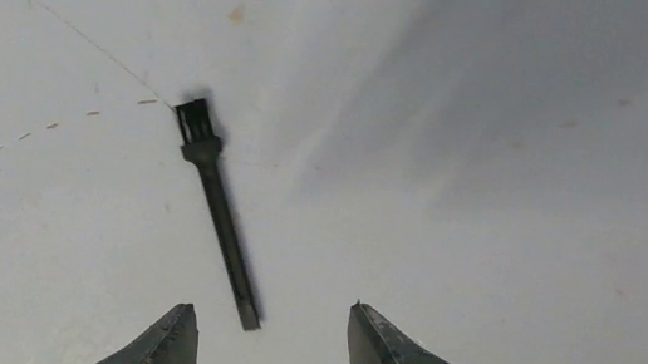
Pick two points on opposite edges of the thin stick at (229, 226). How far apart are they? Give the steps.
True size ≈ 7.7 cm
Edge pixels: (186, 102), (261, 316)
Apparent size = sqrt((261 - 186)^2 + (316 - 102)^2) = 227 px
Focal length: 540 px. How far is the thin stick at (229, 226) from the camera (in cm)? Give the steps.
Depth = focal length * true size / apparent size = 540 * 7.7 / 227 = 18.3 cm
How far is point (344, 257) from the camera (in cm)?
18.0
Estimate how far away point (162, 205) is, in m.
0.183
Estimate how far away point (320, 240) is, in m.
0.179
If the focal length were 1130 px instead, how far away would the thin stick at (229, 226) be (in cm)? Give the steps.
Depth = focal length * true size / apparent size = 1130 * 7.7 / 227 = 38.3 cm
